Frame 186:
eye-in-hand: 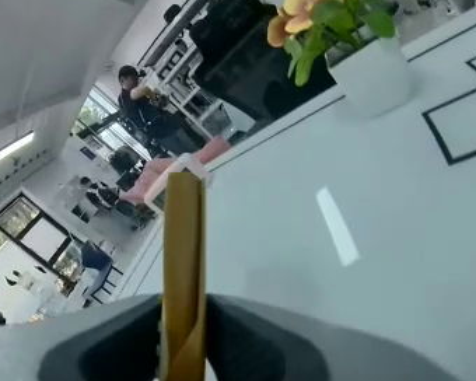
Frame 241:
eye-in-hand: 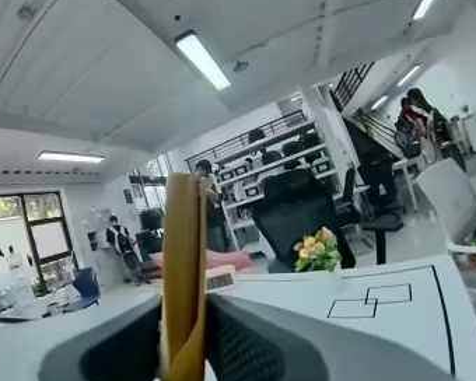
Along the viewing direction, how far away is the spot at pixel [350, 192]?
Around 2.51m.
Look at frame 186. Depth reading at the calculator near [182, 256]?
Depth: 0.08m.
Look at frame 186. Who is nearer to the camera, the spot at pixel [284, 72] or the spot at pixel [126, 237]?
The spot at pixel [284, 72], it seems.
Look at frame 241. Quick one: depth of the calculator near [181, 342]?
Approximately 0.08m.
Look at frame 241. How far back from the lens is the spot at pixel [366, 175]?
About 2.95m.
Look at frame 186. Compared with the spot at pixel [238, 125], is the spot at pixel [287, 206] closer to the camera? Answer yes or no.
yes
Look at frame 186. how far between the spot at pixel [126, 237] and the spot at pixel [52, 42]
I'd say 3.65m.
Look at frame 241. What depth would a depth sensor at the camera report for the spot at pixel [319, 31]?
Estimated at 2.63m.
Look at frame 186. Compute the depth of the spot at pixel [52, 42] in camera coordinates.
1.65m or so.
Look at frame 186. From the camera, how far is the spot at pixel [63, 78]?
Close to 2.41m.
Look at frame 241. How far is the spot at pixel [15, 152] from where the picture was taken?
That's 2.13m.
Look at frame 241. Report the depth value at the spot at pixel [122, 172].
I'd estimate 4.18m.
